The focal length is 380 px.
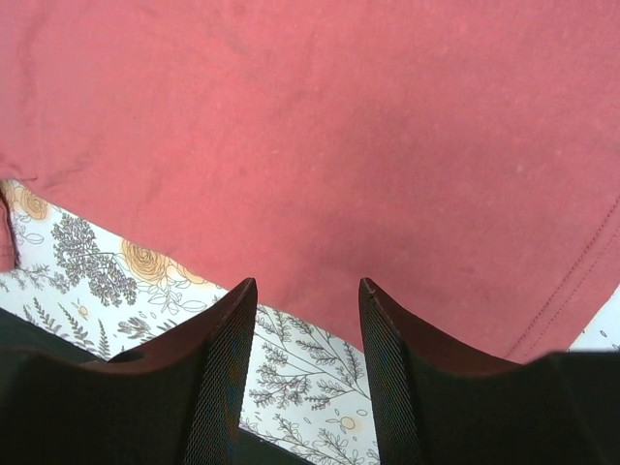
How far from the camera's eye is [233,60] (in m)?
0.198

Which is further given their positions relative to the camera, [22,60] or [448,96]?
[22,60]

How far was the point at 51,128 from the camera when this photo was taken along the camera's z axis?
25.7 cm

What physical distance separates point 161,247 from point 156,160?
0.188ft

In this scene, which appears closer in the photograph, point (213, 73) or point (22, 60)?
point (213, 73)

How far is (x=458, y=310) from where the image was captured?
19.2 cm

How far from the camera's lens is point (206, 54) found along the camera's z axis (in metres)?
0.202

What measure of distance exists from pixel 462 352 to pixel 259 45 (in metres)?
0.174

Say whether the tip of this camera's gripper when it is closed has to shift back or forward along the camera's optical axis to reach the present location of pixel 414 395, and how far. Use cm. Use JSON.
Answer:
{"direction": "back", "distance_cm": 8.1}

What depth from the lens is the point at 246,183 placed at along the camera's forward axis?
0.707ft

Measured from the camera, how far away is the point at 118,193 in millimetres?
251

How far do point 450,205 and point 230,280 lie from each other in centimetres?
13.7

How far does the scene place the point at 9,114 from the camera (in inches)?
10.53

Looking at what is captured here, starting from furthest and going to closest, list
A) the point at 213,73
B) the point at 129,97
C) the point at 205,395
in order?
1. the point at 129,97
2. the point at 213,73
3. the point at 205,395

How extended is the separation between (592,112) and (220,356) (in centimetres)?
16.6

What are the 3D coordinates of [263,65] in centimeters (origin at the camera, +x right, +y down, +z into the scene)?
(-2.4, -8.7, 19.3)

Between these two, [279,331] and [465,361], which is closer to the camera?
[465,361]

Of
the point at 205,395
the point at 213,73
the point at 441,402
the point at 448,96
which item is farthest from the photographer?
the point at 213,73

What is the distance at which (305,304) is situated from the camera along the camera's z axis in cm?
22.4

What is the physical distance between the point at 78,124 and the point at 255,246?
0.476 feet

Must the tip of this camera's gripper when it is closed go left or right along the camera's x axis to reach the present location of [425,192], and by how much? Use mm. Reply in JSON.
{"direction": "right", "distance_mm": 57}

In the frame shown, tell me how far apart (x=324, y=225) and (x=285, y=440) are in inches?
6.22

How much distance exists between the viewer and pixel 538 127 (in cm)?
15.8

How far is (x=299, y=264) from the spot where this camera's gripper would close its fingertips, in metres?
0.069

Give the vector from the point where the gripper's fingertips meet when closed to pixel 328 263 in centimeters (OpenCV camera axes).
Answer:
(1.2, -0.4, 6.2)

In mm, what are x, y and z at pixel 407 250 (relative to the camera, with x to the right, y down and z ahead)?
(49, 7, 193)

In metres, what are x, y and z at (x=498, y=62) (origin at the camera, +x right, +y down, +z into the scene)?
(0.078, -0.073, 0.157)
